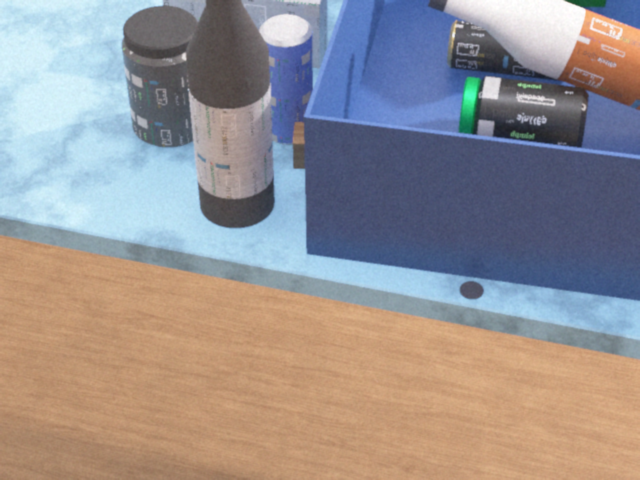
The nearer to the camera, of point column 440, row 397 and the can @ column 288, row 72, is the can @ column 288, row 72.
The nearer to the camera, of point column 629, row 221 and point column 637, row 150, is point column 629, row 221.
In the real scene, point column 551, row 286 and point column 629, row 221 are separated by 11 centimetres, point to point.
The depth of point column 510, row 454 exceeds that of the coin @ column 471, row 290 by 103 centimetres.
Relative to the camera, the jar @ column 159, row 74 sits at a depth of 131 centimetres.
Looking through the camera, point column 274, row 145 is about 139 centimetres away.
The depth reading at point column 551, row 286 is 123 centimetres.
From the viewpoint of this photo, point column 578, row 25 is 132 centimetres away.
